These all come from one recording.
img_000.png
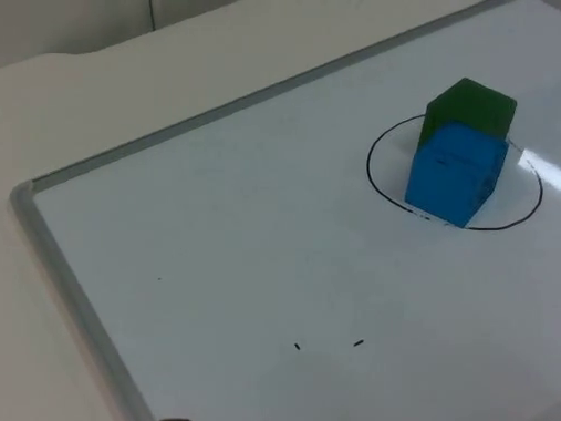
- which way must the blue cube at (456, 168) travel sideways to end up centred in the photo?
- Left.
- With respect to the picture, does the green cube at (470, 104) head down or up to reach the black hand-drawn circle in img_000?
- Down.
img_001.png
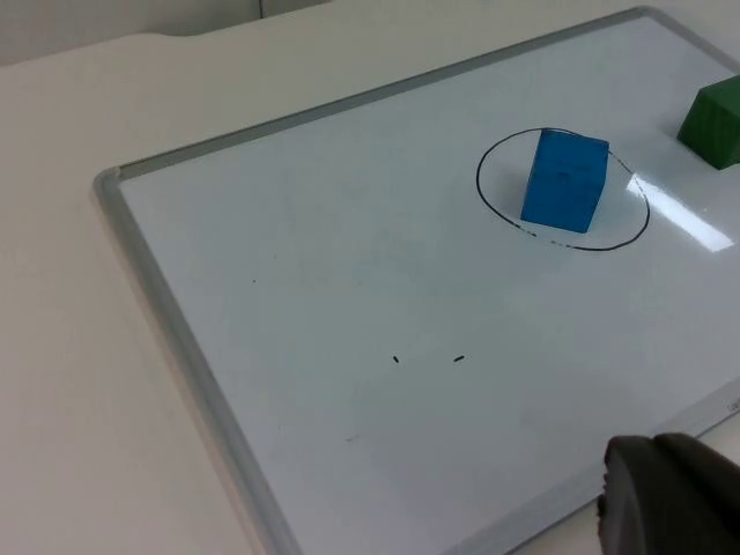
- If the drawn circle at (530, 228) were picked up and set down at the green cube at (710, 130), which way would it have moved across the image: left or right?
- Right.
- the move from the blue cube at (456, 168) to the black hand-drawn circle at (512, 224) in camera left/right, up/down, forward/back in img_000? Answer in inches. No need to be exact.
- 2 inches right, 1 inch down, 1 inch forward.
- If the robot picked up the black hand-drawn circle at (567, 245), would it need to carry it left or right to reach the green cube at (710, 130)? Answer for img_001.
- Right.
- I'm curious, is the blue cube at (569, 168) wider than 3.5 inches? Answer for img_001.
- No.
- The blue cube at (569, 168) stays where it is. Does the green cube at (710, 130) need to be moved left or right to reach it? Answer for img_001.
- Left.
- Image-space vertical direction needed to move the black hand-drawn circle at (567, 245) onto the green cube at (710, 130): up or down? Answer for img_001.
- Up.
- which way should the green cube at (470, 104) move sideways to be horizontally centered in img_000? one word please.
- Left.
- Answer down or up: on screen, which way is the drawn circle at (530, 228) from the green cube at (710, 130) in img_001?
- Down.
